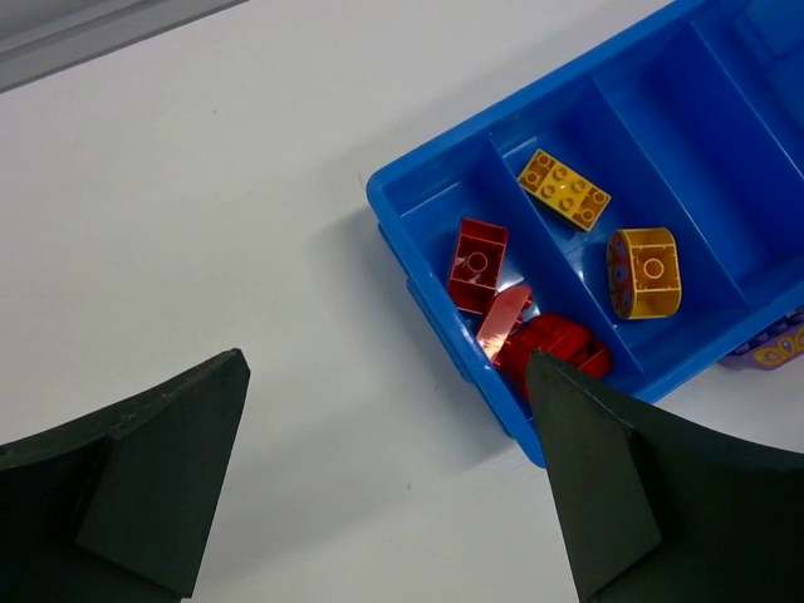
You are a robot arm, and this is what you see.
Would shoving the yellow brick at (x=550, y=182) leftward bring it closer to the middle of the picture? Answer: yes
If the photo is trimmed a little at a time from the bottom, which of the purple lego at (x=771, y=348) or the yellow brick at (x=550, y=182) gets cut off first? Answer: the purple lego
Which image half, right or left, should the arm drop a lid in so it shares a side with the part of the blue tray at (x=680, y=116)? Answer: right
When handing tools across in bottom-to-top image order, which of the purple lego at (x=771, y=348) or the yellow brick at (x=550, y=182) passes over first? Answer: the purple lego
